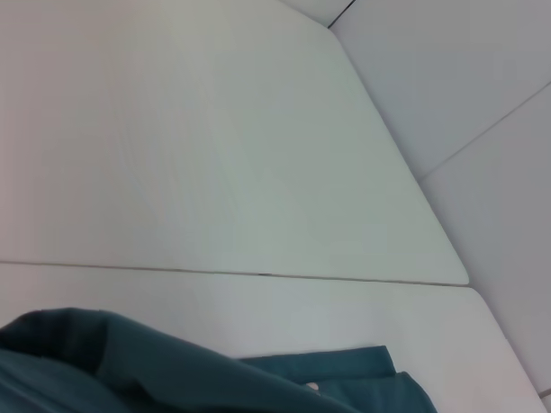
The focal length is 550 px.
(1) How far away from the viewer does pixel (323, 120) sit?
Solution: 843 mm
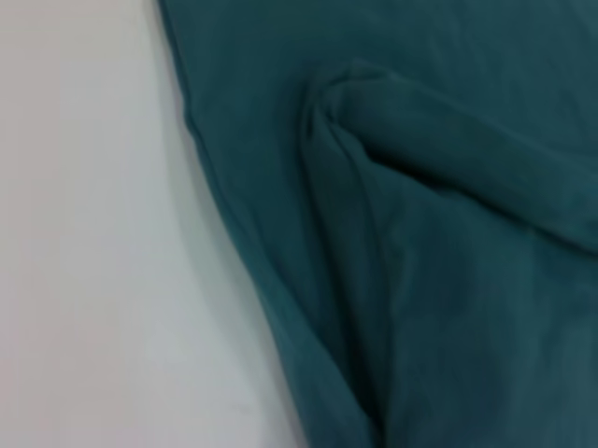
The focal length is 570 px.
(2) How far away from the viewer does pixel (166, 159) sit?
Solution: 234 mm
